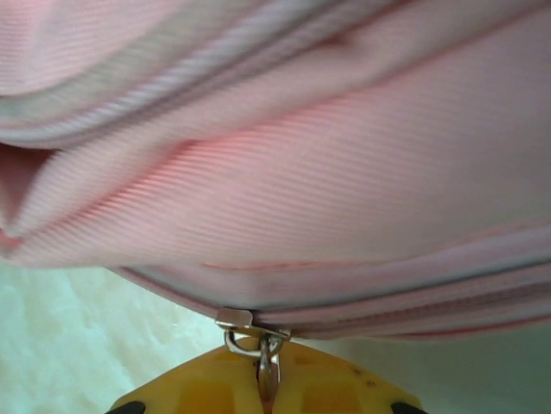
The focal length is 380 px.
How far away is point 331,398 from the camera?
70mm

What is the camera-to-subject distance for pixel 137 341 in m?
0.143

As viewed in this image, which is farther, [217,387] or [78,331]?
[78,331]

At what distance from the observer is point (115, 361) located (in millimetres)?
146

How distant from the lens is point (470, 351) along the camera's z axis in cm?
10.2

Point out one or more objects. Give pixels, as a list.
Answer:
- slider (237, 321)

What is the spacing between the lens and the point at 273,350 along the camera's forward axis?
8.2 centimetres

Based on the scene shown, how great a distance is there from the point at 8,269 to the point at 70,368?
0.189 ft

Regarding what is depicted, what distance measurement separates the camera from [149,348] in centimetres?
14.1

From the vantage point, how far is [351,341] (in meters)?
0.114

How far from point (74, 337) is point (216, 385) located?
11.5 cm

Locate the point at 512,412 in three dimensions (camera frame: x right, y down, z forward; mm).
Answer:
(62, 54, 98)

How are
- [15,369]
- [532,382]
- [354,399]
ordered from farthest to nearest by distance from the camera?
[15,369] > [532,382] > [354,399]

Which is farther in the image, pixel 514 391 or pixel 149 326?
pixel 149 326

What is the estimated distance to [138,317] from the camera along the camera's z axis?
14.3 centimetres

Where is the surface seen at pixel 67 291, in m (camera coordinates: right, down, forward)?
(-0.089, 0.036, 0.158)

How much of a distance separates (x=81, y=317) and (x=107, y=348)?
1.8cm
